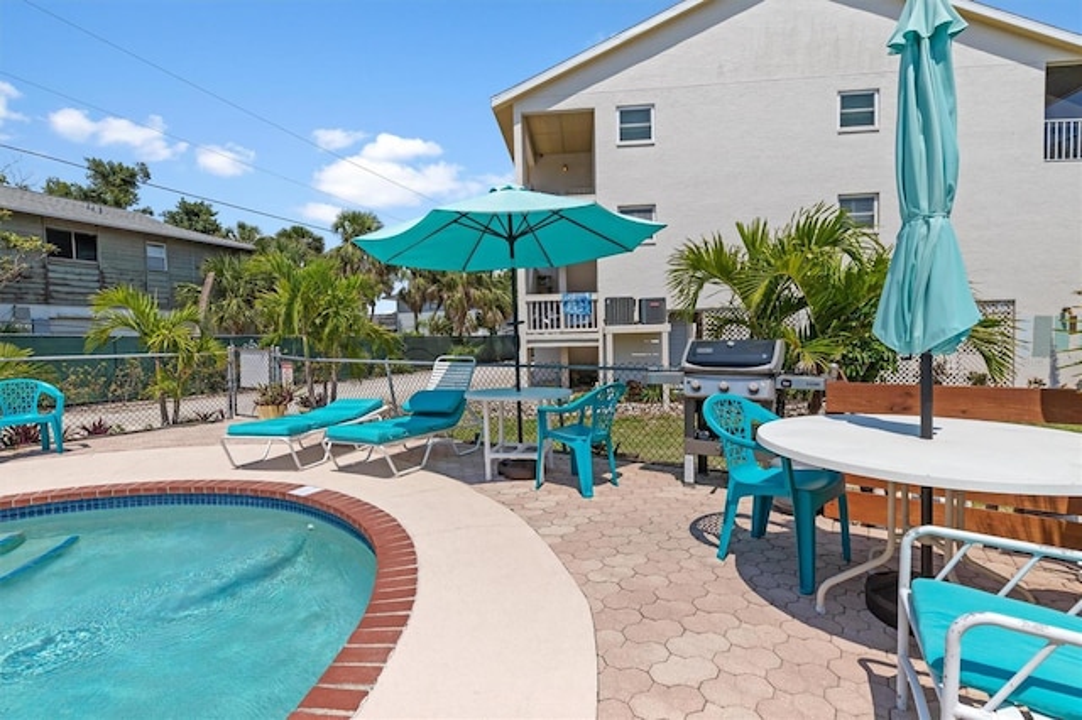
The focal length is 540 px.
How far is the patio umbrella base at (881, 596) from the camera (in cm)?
257.4
